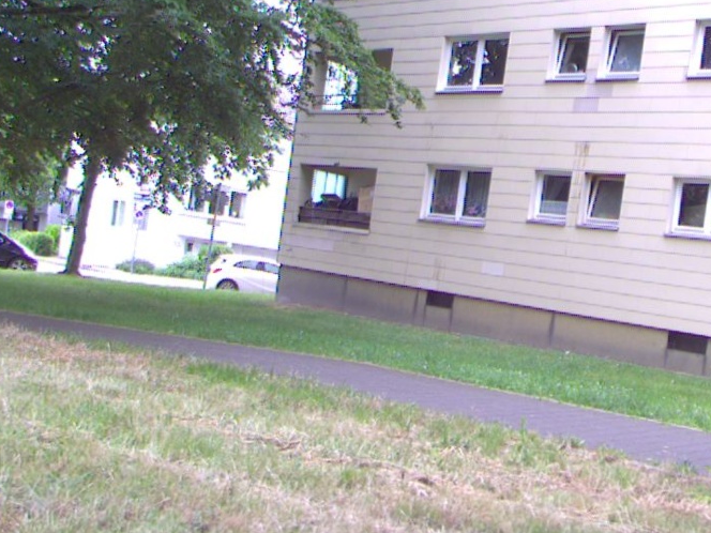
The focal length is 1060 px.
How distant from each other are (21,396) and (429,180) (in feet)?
51.6

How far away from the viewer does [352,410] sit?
9.21m

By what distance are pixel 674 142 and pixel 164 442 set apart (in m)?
13.4

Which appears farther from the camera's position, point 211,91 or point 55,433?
point 211,91

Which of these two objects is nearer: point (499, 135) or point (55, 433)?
point (55, 433)

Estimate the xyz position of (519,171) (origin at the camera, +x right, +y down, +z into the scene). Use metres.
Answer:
(3.26, -1.80, 20.57)

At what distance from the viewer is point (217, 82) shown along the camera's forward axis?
55.5 ft

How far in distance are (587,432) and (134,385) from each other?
3.90 meters

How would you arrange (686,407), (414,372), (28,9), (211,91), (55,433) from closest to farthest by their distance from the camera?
(55,433), (686,407), (414,372), (211,91), (28,9)

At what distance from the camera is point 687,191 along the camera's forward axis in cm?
1838

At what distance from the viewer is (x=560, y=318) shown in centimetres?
1948

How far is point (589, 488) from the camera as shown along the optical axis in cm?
692

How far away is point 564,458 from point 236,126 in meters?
13.0

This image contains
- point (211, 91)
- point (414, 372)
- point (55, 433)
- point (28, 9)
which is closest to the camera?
point (55, 433)

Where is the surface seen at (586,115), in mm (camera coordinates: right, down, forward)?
(4316, -2721, 19444)

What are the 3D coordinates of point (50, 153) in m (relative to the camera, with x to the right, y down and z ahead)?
(-6.52, -2.36, 24.63)

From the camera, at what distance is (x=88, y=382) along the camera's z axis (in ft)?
27.8

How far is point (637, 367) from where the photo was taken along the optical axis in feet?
54.5

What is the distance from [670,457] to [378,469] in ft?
8.19

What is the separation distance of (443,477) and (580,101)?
14.1 metres

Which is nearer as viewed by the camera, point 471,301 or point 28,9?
point 471,301

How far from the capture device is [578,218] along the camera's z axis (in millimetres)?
19357

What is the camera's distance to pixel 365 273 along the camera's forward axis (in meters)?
23.9
